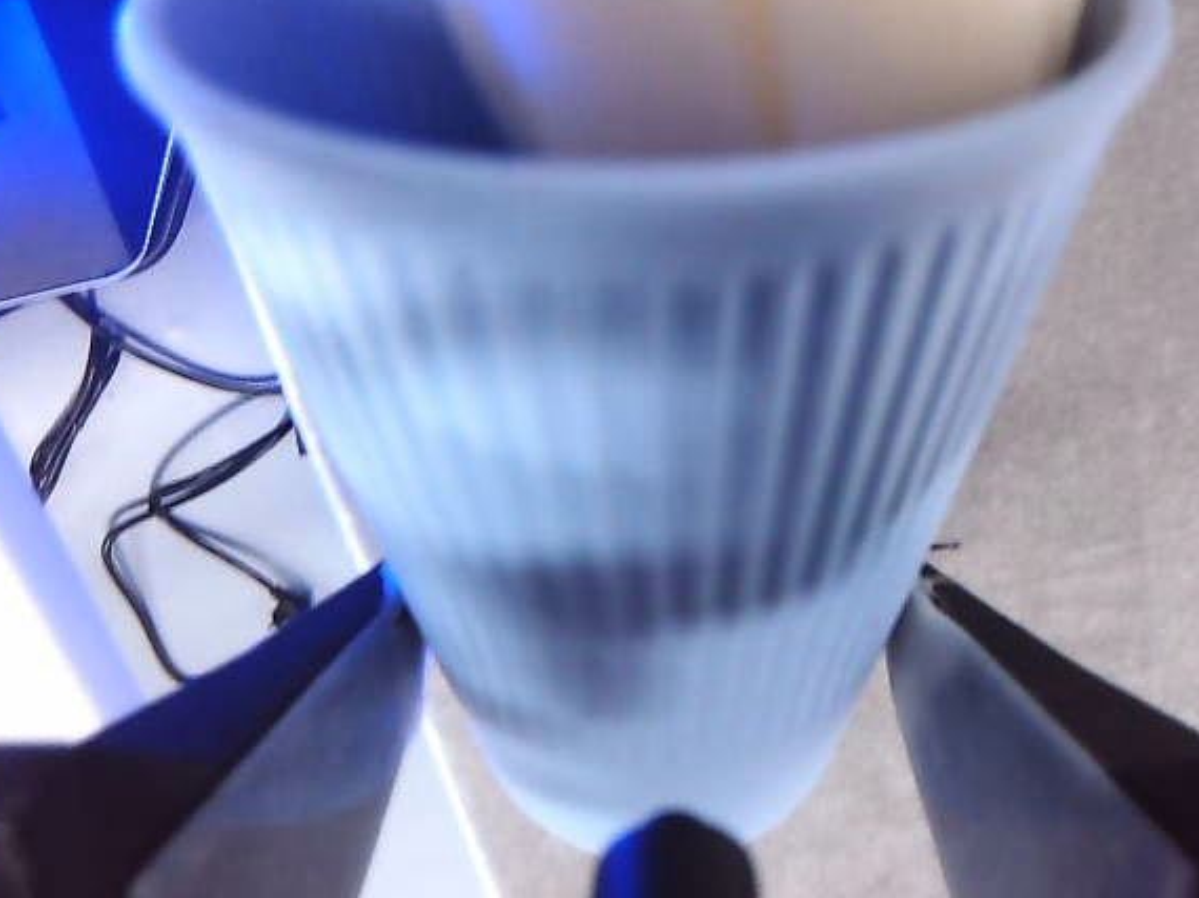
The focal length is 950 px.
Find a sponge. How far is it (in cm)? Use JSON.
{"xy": [813, 5], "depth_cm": 9.7}
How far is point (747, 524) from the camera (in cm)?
8.3
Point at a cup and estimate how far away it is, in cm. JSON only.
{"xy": [665, 459], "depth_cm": 7.7}
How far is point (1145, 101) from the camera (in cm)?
20.0
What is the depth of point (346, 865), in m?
0.102
